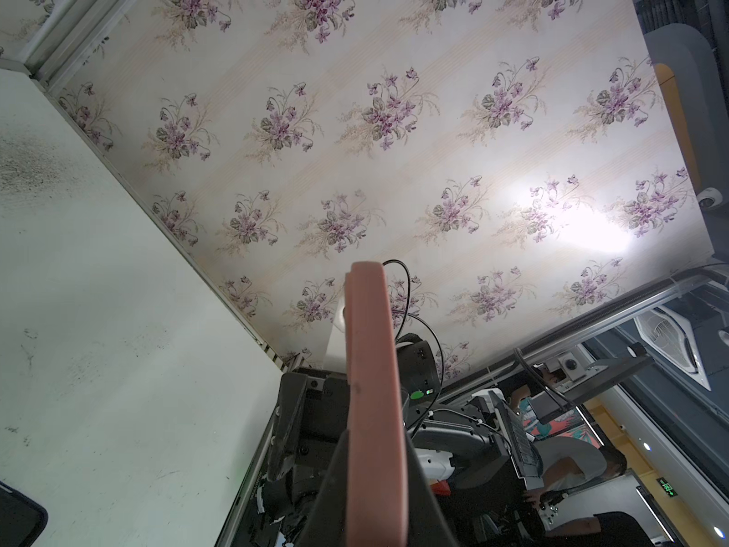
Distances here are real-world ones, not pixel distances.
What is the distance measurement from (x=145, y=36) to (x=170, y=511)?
0.732 m

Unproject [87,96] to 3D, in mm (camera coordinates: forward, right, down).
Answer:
(620, -542, -325)

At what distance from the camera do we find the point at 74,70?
0.602m

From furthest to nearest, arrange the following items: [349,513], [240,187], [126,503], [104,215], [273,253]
[273,253] > [240,187] > [104,215] > [126,503] > [349,513]

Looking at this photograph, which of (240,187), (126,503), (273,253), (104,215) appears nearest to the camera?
(126,503)

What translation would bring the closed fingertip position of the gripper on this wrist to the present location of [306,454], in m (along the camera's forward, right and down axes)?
(0.161, -0.049, 0.088)

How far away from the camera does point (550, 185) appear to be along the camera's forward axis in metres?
0.630

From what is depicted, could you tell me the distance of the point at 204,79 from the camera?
599mm

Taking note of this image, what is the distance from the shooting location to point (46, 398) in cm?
36.4

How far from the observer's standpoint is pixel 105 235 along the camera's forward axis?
1.703ft

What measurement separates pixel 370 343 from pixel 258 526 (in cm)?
56.1

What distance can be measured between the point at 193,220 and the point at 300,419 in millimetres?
604

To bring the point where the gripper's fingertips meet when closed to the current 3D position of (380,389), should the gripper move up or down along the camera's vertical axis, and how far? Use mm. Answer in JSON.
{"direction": "up", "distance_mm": 26}

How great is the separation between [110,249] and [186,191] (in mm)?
212

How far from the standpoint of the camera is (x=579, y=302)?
71.0 cm

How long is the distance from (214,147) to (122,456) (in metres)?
0.521

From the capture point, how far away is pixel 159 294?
551 mm

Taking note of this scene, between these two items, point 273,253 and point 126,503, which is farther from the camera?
point 273,253

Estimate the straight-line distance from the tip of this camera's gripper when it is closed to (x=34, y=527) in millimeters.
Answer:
422

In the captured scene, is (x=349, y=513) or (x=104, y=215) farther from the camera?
(x=104, y=215)

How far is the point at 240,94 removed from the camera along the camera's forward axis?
1.986 ft

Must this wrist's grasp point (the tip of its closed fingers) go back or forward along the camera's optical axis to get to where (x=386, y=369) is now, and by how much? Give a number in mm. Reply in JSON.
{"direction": "back", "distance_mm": 25}

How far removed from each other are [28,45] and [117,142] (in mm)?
172

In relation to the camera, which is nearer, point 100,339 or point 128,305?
point 100,339

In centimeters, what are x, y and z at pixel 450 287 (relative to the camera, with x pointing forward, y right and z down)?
(72.8, 20.6, 3.1)

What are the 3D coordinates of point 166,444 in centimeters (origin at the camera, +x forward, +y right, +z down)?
(44.6, -27.8, 22.4)

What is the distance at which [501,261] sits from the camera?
695 mm
